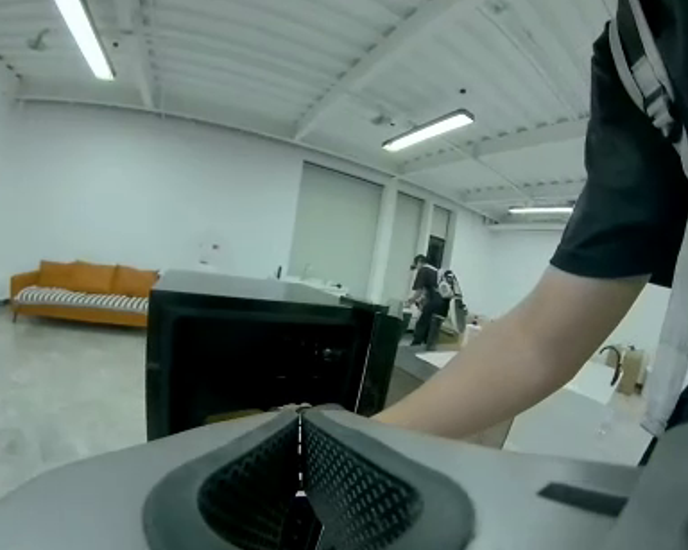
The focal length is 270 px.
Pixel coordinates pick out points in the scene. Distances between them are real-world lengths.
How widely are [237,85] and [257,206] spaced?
1.504 m

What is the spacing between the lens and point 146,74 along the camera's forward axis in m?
1.796

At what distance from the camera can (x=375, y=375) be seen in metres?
0.471

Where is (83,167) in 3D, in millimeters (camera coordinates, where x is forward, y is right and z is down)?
(2179, -3017, -1318)

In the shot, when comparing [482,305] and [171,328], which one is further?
[482,305]

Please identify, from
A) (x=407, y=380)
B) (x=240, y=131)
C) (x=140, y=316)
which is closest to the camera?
(x=407, y=380)

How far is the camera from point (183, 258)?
2.936 m

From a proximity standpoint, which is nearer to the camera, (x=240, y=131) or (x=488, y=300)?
(x=240, y=131)

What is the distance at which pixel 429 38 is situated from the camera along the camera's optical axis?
5.220 feet

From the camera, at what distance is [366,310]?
47.7 centimetres

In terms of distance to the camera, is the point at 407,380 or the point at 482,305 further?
the point at 482,305

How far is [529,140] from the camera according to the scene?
253.0cm

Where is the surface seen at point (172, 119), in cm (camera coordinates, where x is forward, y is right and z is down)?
(269.5, -208.1, -200.4)

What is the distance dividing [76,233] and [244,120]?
250.1 cm

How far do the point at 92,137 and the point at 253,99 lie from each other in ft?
6.743

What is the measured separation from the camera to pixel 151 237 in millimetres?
2715

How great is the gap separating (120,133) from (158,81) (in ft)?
2.797

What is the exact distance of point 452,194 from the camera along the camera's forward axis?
4506 millimetres

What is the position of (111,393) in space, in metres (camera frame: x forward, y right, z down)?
(1.319, -1.525, 0.813)

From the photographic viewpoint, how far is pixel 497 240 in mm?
5069

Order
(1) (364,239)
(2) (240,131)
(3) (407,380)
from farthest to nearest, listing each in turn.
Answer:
(1) (364,239)
(2) (240,131)
(3) (407,380)

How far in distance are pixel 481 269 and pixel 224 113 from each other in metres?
5.032

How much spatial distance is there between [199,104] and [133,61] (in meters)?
1.046
